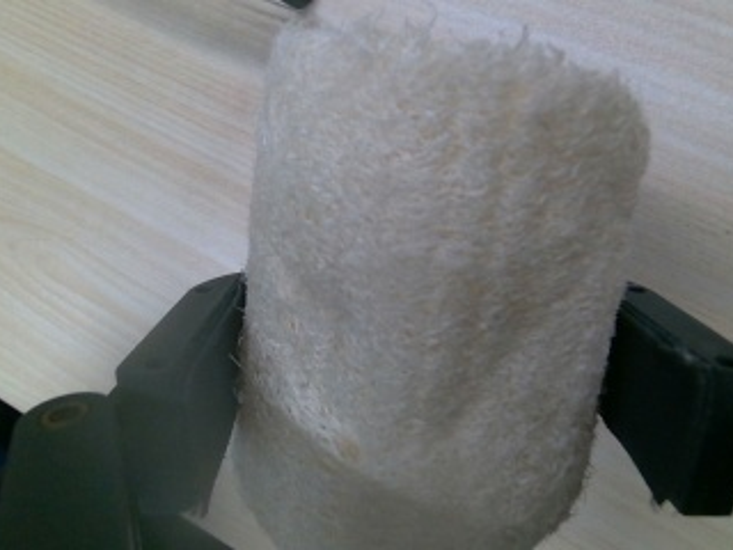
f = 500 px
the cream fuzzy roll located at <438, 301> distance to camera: 6 cm
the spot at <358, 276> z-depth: 7 cm
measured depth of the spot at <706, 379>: 7 cm
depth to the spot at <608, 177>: 6 cm
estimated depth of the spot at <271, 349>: 8 cm
